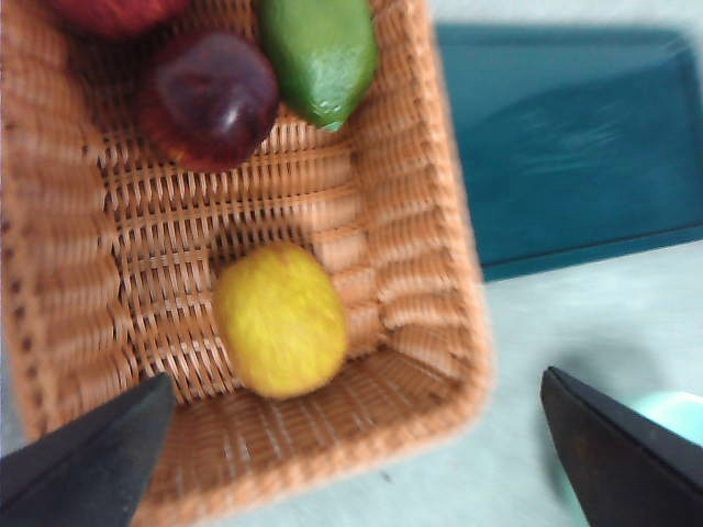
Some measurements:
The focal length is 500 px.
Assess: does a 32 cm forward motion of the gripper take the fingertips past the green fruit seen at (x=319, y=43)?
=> Yes.
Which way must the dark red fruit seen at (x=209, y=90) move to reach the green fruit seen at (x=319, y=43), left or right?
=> Right.
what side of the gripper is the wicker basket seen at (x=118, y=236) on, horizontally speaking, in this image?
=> Left.
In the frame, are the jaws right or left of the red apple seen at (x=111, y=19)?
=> Right.
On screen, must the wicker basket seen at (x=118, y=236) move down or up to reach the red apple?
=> Up.
